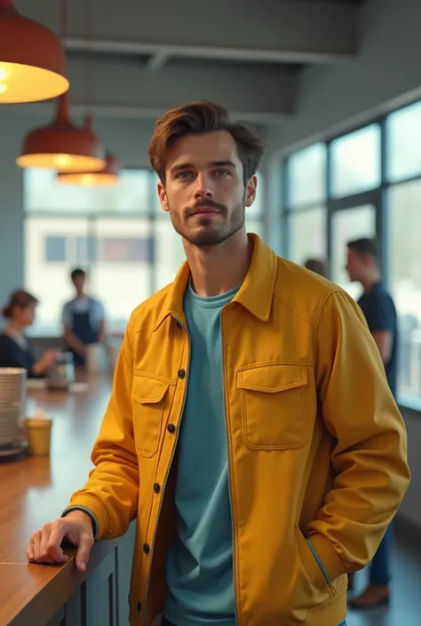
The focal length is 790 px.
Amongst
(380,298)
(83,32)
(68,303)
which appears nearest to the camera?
(380,298)

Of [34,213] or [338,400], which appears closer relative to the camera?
[338,400]

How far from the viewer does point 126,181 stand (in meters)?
9.27

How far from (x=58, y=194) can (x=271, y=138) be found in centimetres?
259

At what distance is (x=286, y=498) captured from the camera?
1387 millimetres

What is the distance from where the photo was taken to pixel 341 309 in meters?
1.45

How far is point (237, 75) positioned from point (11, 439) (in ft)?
18.7

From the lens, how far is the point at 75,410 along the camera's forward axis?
3.95 meters

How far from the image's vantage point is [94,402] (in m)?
4.25

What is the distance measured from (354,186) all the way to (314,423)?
534 centimetres

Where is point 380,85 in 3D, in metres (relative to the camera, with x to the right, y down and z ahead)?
(1.22, -1.63, 5.64)

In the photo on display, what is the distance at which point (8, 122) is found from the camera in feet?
28.7

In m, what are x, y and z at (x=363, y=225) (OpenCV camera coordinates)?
(1.24, -0.71, 6.35)

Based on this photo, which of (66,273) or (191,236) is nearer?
(191,236)

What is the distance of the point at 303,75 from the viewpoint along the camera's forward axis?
7.38m

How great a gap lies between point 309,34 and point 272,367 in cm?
485

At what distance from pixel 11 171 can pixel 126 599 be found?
713cm

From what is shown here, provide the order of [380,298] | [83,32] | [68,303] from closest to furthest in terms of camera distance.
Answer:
[380,298], [83,32], [68,303]

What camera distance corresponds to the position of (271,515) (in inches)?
54.9

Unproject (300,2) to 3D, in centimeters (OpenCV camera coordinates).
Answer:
(65, -225, 570)

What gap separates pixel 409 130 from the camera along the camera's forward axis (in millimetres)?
5531

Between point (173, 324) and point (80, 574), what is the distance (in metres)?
0.54

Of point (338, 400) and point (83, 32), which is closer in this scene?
point (338, 400)
